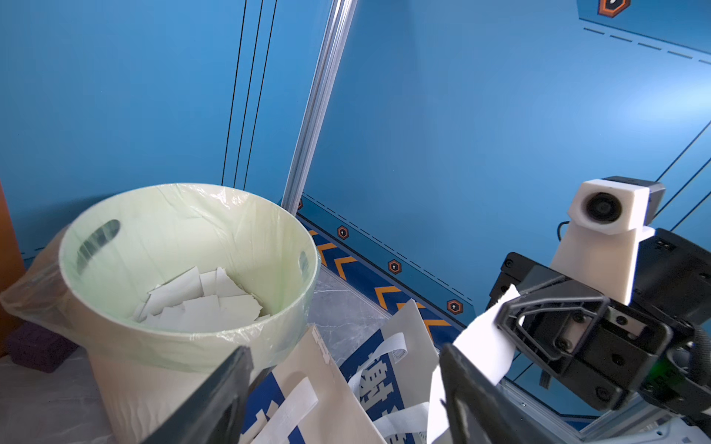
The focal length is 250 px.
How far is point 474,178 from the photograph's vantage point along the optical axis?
611 millimetres

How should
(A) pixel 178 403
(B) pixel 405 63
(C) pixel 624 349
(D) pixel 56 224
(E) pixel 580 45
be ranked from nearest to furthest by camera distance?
(C) pixel 624 349 < (A) pixel 178 403 < (D) pixel 56 224 < (E) pixel 580 45 < (B) pixel 405 63

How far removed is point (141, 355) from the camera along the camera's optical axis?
0.662 feet

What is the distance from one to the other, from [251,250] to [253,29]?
409mm

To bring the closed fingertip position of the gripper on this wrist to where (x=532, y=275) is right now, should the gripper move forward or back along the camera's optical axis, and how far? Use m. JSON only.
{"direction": "forward", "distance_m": 0.097}

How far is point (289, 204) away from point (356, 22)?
21.33 inches

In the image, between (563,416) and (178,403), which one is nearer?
(178,403)

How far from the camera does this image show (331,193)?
0.814 meters

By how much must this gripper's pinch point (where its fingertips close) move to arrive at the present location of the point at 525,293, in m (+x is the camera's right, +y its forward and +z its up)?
(0.121, 0.074, 0.002)

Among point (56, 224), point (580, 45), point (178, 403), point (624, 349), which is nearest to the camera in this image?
point (624, 349)

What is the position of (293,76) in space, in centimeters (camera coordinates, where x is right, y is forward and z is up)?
(-14.0, 64.2, 34.3)

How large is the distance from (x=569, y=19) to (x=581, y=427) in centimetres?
89.6

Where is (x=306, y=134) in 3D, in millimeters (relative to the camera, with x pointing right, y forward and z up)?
(-128, 777, 245)

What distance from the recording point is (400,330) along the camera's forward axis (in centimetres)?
38.8

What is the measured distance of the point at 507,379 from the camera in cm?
69.6

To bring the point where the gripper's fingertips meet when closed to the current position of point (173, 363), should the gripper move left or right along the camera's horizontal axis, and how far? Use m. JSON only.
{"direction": "left", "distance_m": 0.146}

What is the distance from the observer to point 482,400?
0.070 meters

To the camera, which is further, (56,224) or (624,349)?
(56,224)

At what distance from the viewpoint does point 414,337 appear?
36.1cm

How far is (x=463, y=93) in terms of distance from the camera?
0.579 m

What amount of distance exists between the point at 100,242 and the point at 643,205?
19.85 inches

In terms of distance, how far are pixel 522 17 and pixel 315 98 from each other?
0.507 meters

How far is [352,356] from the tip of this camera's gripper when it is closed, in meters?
0.390

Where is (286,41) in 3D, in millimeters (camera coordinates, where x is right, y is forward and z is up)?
(-141, 574, 382)

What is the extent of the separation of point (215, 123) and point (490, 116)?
1.976 ft

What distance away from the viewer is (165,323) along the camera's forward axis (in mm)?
406
